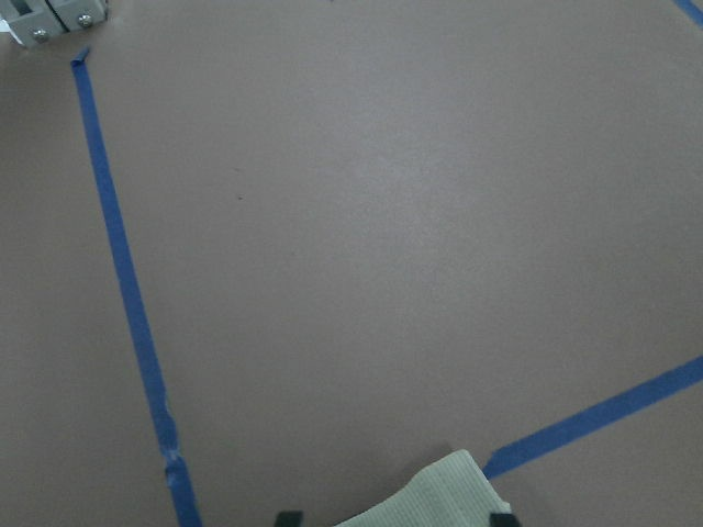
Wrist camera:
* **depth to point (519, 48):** 0.338 m
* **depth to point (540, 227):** 0.279 m
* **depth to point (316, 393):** 0.249 m
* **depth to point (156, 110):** 0.338 m
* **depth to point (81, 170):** 0.320 m
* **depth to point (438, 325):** 0.259 m
